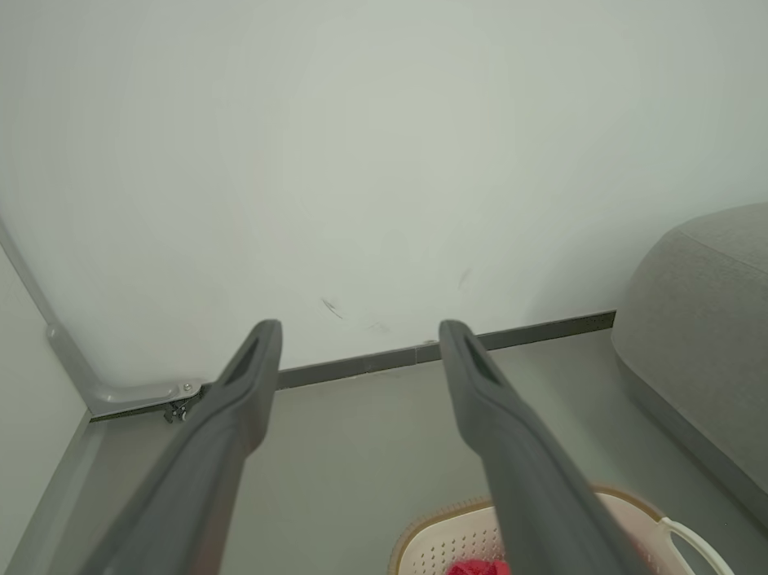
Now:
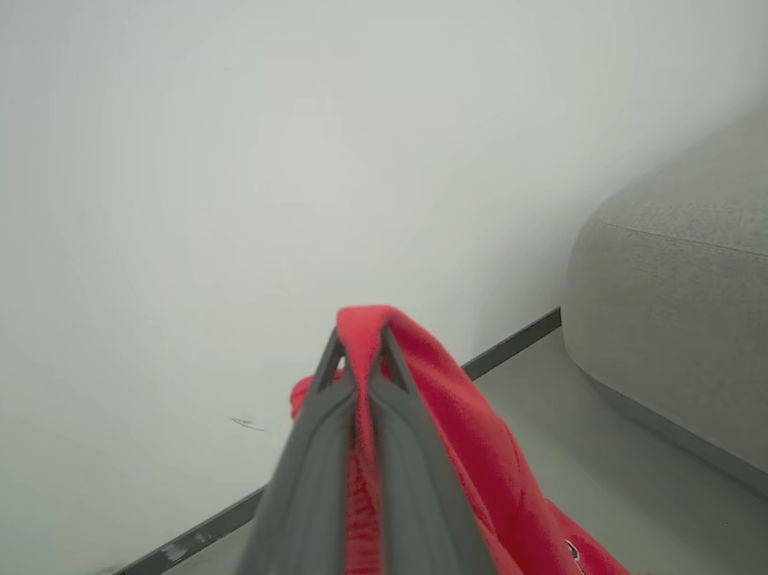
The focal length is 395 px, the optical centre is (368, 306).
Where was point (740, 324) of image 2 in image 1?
[760, 338]
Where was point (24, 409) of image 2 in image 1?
[186, 237]
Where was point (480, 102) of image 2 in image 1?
[615, 104]
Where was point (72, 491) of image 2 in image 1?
[195, 311]
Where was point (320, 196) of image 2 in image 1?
[453, 144]
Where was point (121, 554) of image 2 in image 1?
[209, 373]
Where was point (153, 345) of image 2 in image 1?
[289, 222]
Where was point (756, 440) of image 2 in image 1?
[740, 437]
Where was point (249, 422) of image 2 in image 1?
[334, 308]
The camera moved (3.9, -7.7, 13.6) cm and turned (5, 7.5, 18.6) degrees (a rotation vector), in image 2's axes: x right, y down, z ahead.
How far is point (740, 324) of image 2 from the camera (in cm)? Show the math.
Same point in image 1: (760, 338)
Lens distortion: too large to triangulate
Depth ≈ 35.2 cm
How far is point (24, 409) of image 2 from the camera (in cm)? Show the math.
Same point in image 1: (186, 237)
Lens distortion: too large to triangulate
Depth ≈ 49.5 cm
